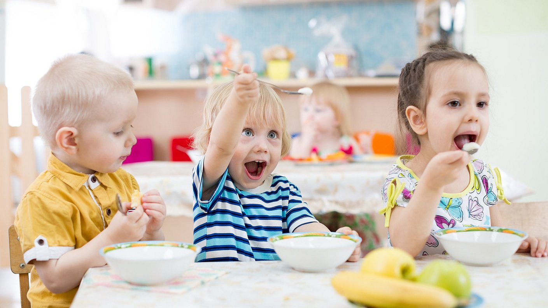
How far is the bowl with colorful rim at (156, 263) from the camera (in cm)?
69.1
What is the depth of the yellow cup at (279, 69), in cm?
377.3
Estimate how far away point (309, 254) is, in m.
0.755
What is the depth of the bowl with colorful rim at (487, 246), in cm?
79.2
